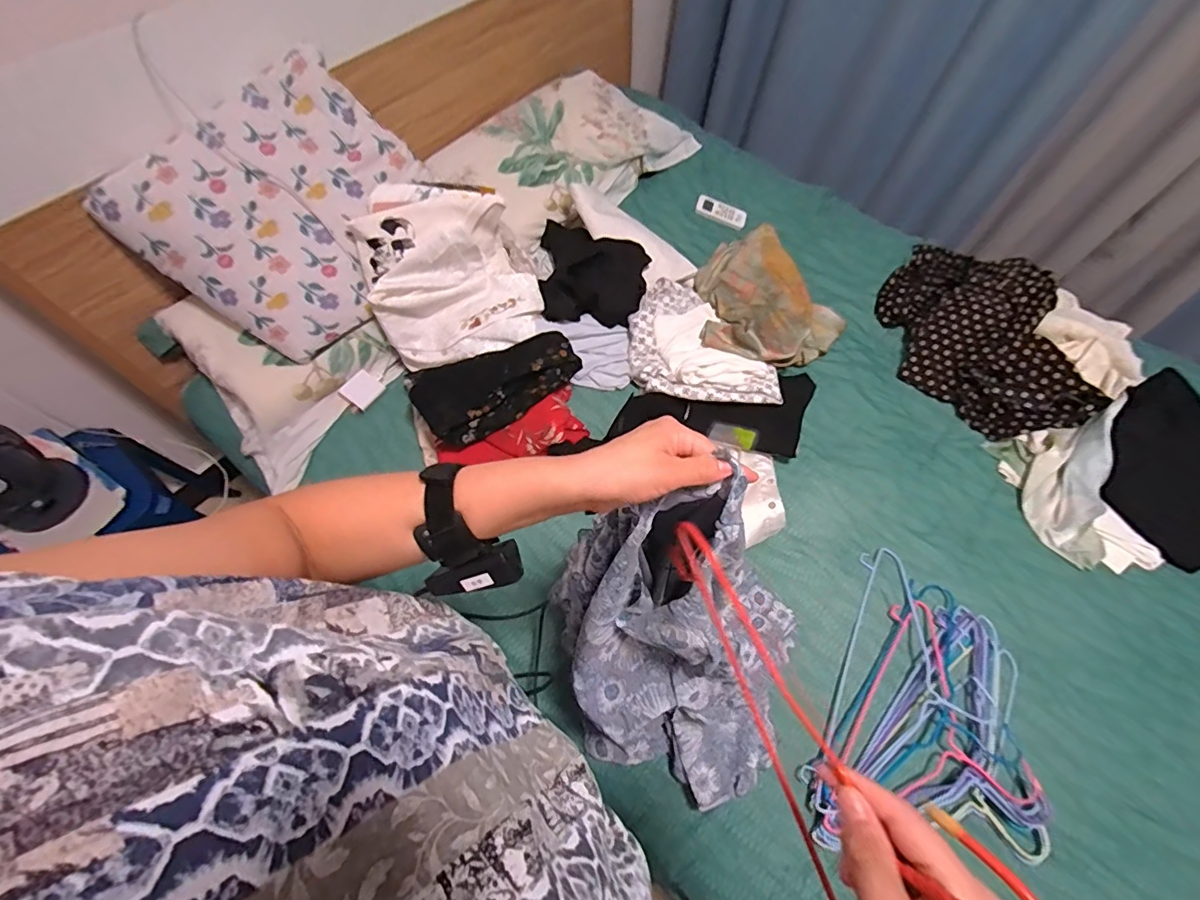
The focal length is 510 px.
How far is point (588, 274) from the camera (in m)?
1.06
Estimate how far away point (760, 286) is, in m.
1.05
